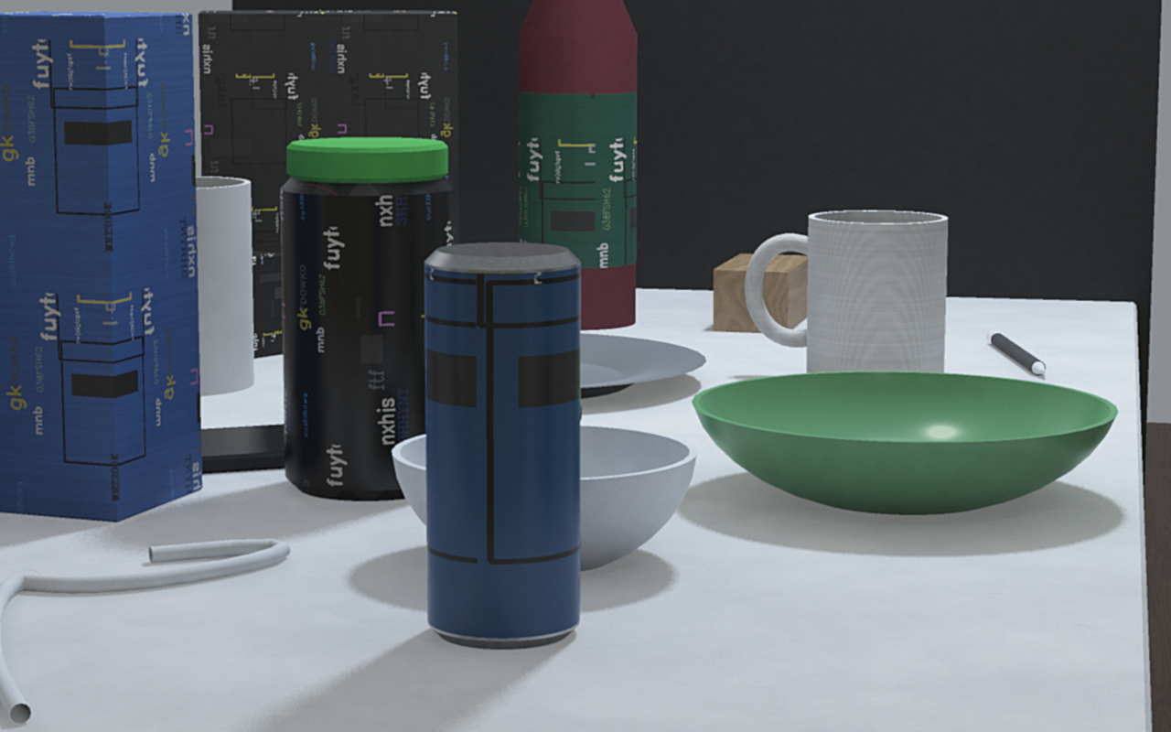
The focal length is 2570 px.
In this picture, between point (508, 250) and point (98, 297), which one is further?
point (98, 297)

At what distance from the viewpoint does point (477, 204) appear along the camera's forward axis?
1.86 metres

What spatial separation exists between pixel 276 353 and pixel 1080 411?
557 millimetres

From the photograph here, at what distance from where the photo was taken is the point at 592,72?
1612 mm

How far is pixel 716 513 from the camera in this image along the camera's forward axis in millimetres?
1089

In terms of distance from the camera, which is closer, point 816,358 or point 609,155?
point 816,358

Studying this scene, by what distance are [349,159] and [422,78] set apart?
0.52m

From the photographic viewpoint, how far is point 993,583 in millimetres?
967

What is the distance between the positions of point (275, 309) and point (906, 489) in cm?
57.6

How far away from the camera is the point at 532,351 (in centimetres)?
85.4

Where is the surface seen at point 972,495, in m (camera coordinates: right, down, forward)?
(0.159, 0.053, 1.058)

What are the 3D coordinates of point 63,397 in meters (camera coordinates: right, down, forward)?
(-0.217, 0.013, 1.069)

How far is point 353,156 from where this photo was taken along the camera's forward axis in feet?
3.57

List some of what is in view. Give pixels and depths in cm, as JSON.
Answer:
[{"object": "jar", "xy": [357, 306], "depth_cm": 109.4}]

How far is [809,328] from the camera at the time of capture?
143.1 centimetres

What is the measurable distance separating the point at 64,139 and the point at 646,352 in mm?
492

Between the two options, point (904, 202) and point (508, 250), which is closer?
point (508, 250)

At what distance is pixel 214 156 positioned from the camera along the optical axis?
62.75 inches
